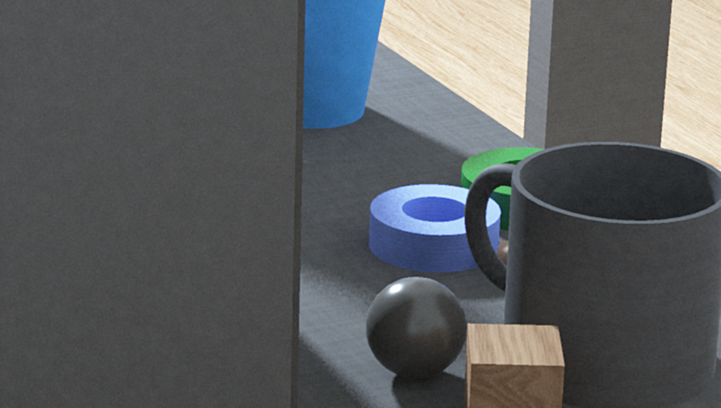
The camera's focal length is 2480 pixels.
[request] What's the distance to the block at <513, 366> from the camera position?
[reply] 98.3 centimeters
[request] How far is the ball at <416, 327> from where the picture was taken?
[reply] 102.6 centimeters
[request] what is distance of the spot at <243, 284> to the camera
[reply] 88.0 centimeters
[request] Determine whether the mug at <611, 271> is positioned at a distance of less than 200 centimeters from the camera. True or false?
[reply] True
[request] Could you estimate how far the spot at <550, 144> is from the camera?
[reply] 314.5 centimeters
[request] How much distance lies between the block at <513, 366> and the spot at <405, 8>, point to point?
[reply] 331.2 centimeters
